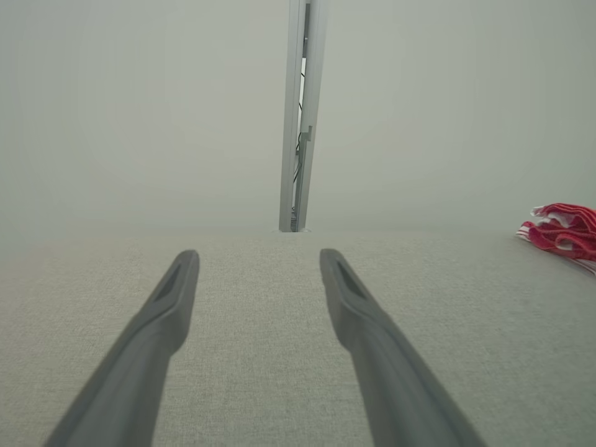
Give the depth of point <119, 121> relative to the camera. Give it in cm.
61 cm
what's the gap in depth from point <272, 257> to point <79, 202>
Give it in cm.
25 cm
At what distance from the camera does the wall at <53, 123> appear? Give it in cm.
57 cm
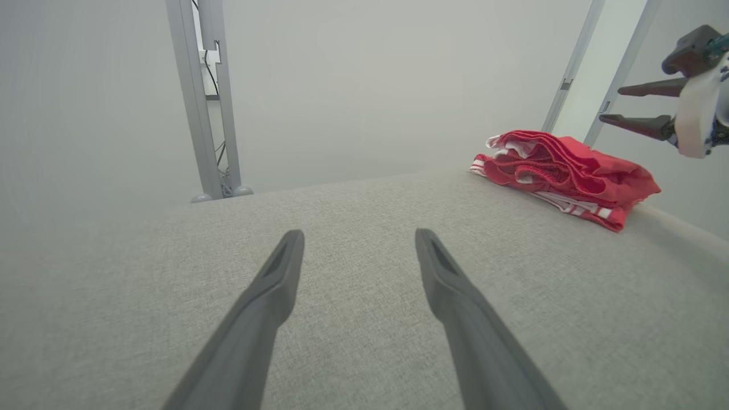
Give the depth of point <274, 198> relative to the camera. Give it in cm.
30 cm
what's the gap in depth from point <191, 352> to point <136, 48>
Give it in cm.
25 cm
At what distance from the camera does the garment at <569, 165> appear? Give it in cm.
31 cm
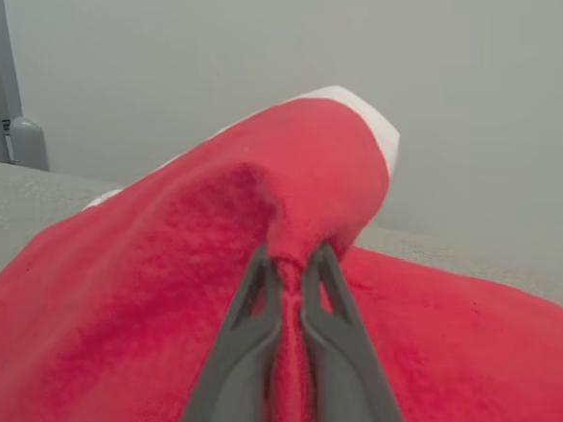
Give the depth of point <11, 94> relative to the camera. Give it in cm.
57 cm
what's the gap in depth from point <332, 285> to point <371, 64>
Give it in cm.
42 cm
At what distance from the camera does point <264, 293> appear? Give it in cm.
9 cm
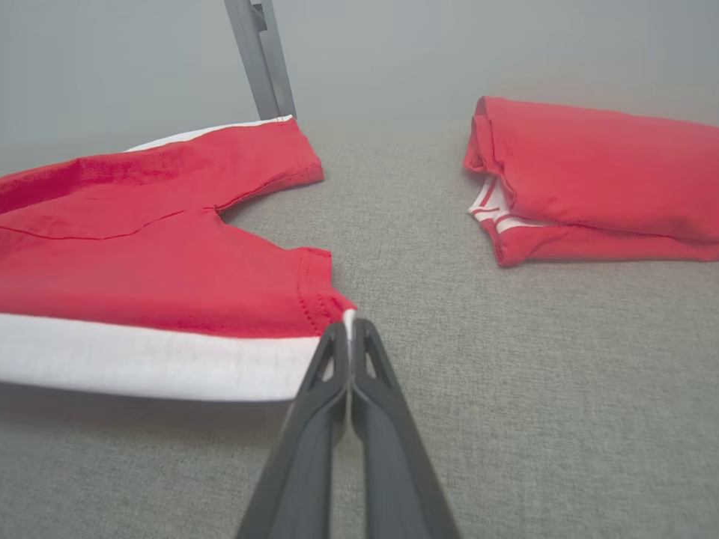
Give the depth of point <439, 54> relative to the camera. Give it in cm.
57 cm
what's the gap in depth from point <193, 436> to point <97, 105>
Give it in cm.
56 cm
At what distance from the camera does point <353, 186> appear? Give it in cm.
30 cm
